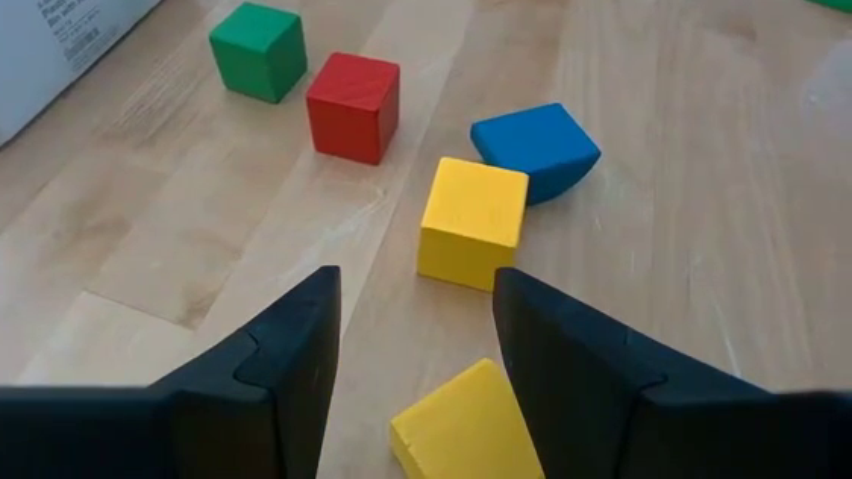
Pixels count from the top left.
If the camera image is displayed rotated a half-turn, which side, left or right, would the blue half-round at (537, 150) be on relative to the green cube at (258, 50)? left
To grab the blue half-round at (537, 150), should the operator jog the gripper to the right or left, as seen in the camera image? right
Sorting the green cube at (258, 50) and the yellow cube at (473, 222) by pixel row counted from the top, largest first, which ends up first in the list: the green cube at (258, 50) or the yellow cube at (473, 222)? the yellow cube
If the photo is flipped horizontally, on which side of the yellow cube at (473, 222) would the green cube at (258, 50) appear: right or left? right
